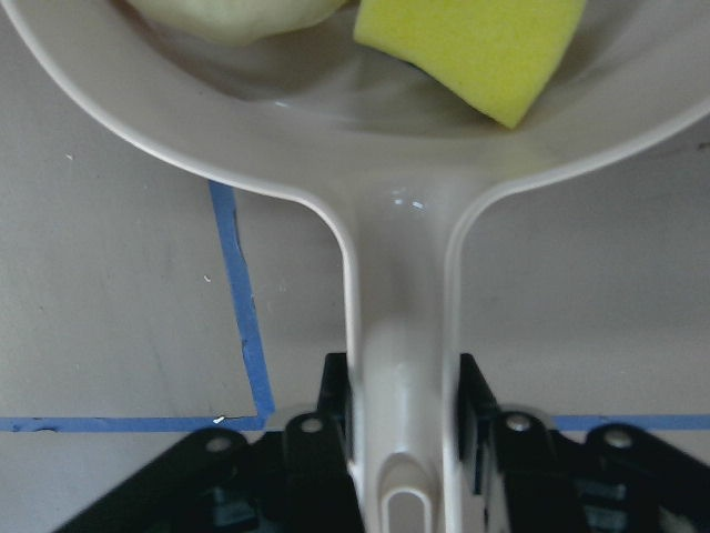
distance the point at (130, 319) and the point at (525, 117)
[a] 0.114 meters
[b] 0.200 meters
[b] 0.200 meters

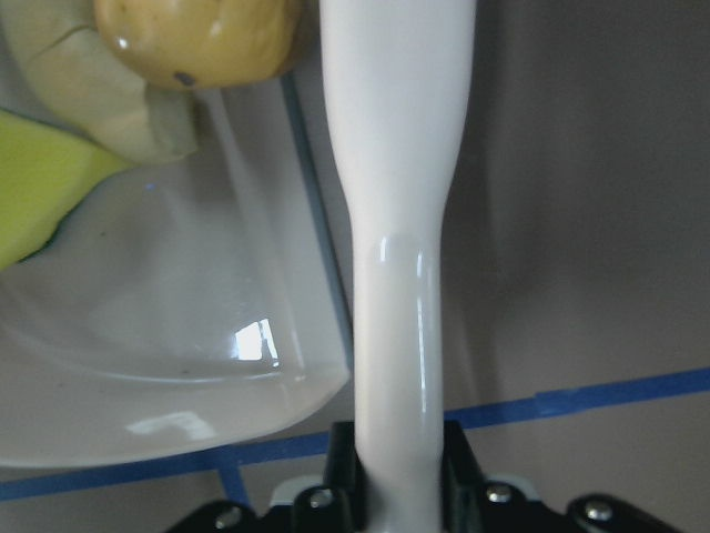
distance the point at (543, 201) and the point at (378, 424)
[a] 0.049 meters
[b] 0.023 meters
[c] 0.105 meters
[c] 0.105 meters

